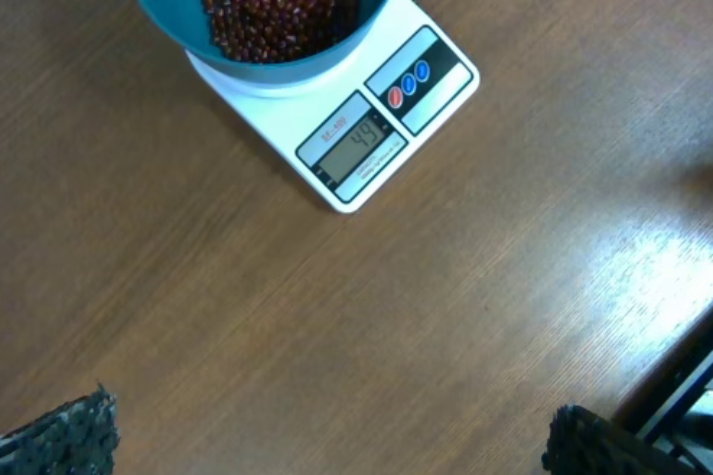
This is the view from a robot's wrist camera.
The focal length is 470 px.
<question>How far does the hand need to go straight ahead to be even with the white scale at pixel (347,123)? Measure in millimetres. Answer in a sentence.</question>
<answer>The approach depth from the fingertips to the white scale at pixel (347,123) is about 287 mm.</answer>
